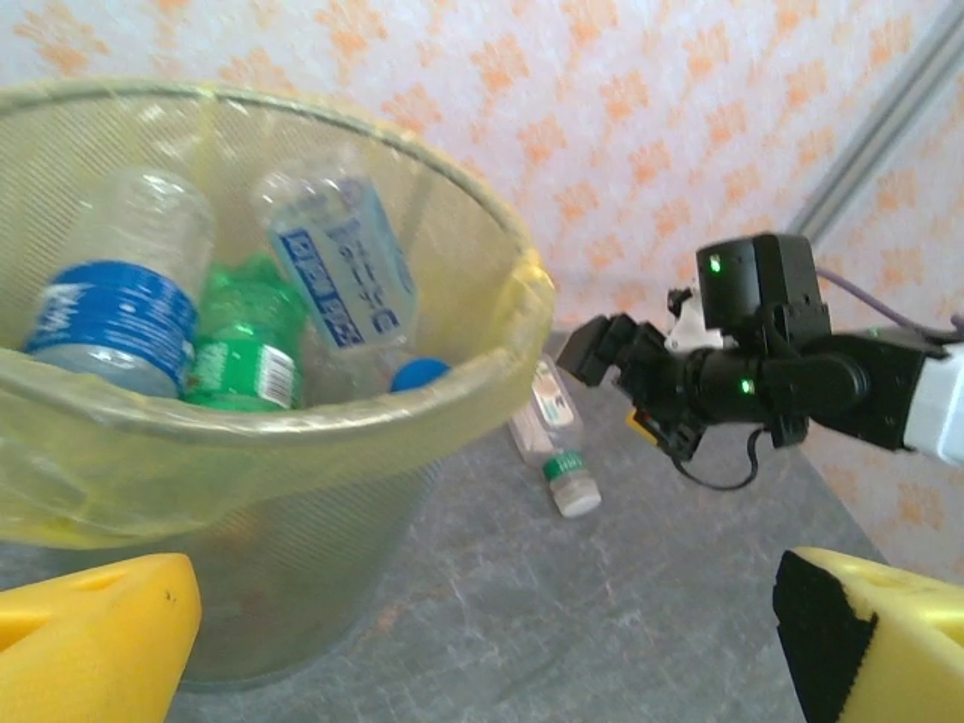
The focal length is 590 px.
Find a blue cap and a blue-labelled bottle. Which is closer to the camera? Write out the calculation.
Blue cap: pixel (424, 369), depth ≈ 25.1 cm
Blue-labelled bottle: pixel (320, 210), depth ≈ 29.2 cm
Depths: 25.1 < 29.2
Closer: blue cap
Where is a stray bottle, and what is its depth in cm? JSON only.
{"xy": [118, 305], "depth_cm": 24.6}
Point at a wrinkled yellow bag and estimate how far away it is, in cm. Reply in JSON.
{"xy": [106, 466], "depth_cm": 18.4}
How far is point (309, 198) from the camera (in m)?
0.29
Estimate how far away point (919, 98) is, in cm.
67.2
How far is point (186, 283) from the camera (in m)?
0.28
